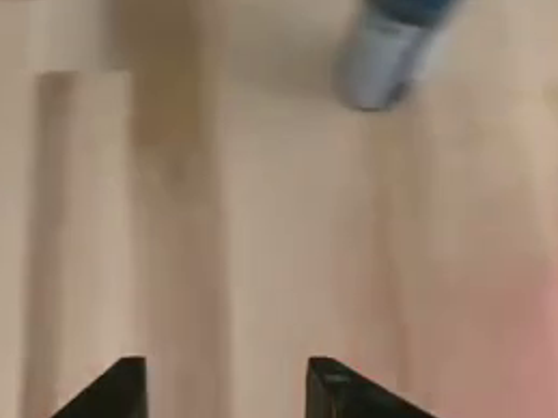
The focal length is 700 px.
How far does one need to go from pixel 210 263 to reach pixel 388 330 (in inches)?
3.12

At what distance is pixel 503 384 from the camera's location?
0.29 meters

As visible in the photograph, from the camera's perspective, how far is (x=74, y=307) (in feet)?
0.94

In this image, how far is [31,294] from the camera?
28.6cm

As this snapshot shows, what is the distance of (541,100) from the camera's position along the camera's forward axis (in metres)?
0.34

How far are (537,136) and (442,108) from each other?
0.04 m

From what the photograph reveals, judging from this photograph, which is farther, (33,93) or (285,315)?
(33,93)

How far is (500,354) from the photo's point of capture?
0.30 meters

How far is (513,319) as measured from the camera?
0.997 feet

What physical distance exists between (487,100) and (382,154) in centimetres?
5.5

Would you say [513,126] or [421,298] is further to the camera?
[513,126]

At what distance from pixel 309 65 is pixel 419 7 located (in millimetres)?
84

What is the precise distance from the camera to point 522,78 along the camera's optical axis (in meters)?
0.34

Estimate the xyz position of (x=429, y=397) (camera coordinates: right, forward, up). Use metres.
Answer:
(0.060, 0.290, -0.077)

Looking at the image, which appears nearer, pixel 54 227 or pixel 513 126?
pixel 54 227

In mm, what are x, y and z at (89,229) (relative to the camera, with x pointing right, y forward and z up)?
(-83, 298, -9)

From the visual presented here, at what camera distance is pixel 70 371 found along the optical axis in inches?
10.90

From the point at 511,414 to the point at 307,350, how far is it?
8.4cm

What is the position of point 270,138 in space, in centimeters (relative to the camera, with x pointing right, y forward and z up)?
(-0.5, 32.1, 3.1)

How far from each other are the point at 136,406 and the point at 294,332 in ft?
0.69

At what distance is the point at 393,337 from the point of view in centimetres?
29.6
